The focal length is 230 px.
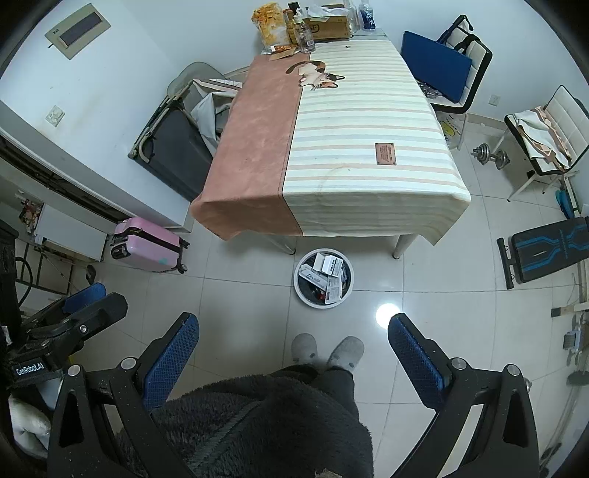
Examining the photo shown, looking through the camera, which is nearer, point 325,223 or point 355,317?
point 325,223

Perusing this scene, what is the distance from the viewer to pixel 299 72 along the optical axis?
0.71m

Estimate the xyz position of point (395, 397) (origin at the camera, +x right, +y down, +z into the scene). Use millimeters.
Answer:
(512, 744, 877)

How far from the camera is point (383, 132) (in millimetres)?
518

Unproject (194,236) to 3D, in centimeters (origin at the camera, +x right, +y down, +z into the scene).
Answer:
(-68.2, -8.5, 145.9)

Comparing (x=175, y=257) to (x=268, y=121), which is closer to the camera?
(x=268, y=121)

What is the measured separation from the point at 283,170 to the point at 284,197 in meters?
0.07

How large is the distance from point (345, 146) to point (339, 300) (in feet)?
1.90

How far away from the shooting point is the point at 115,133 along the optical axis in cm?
80.8

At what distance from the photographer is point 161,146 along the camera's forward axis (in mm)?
1040

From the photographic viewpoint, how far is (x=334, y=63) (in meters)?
0.68

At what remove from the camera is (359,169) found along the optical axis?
503mm

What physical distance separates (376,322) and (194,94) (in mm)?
1749

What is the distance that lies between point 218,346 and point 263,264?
554mm

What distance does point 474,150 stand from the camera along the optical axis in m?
1.09

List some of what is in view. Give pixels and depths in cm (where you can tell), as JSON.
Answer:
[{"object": "shiny tile floor", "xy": [239, 294], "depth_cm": 123.8}, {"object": "round white bin", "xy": [324, 278], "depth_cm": 92.5}, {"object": "table", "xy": [368, 121], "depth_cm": 54.1}, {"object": "brown box", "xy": [329, 26]}, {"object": "snack bag", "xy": [270, 20]}]

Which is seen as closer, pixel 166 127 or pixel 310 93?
pixel 310 93

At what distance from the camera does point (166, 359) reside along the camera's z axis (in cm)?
8.2
